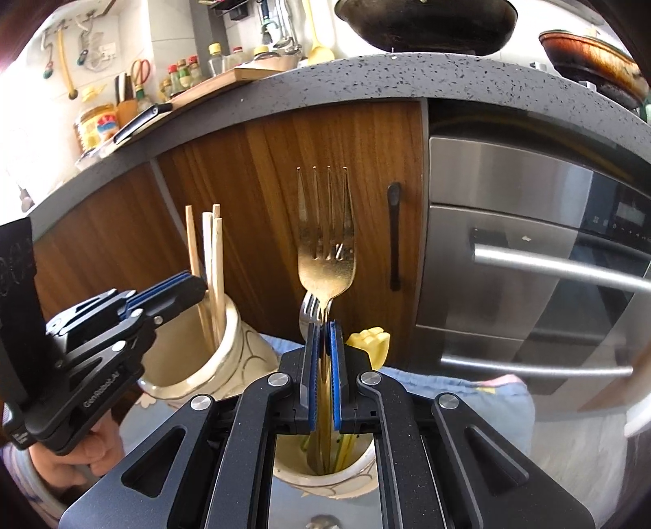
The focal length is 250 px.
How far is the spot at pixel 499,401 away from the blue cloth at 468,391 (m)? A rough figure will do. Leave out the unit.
0.04
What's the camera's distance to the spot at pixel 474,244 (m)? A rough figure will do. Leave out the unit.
0.22
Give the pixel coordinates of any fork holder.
326,476
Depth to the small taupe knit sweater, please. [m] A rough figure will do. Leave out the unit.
Not in frame.
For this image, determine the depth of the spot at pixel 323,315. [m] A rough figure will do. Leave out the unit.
0.13
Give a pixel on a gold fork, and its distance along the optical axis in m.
326,248, 0.13 meters
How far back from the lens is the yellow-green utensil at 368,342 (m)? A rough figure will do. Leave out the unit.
0.12
